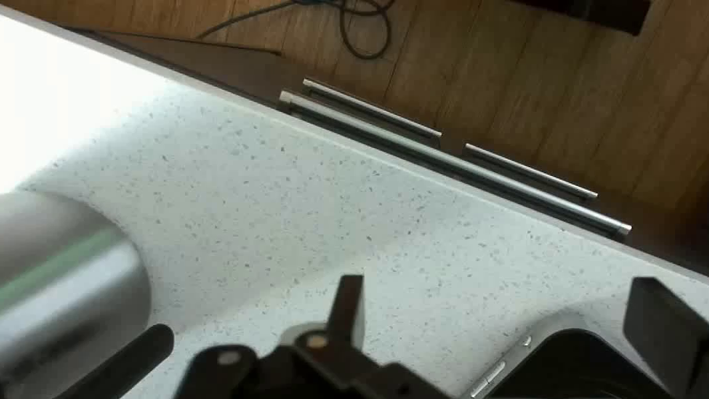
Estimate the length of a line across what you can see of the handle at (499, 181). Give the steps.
Physical span ~ 32.4 cm
Edge pixels: (280, 96), (628, 232)
Span in the image = sqrt((628 - 280)**2 + (232 - 96)**2) = 374 px
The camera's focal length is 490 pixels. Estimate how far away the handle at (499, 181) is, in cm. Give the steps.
Depth = focal length * physical span / span in the image = 490 * 32.4 / 374 = 42.4 cm
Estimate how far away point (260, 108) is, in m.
0.356
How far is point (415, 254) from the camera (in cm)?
37.7
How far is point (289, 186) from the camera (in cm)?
36.4
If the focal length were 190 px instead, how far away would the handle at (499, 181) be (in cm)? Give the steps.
Depth = focal length * physical span / span in the image = 190 * 32.4 / 374 = 16.5 cm
